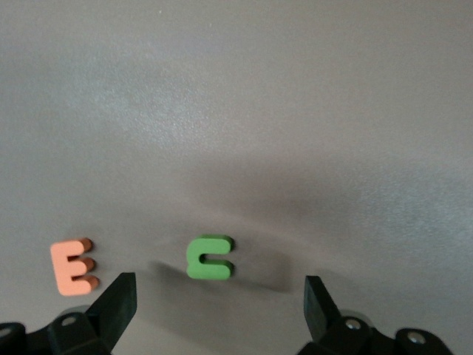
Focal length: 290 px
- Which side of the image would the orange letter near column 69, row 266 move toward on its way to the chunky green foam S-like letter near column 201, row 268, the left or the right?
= right
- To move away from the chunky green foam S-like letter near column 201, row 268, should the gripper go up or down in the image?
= down
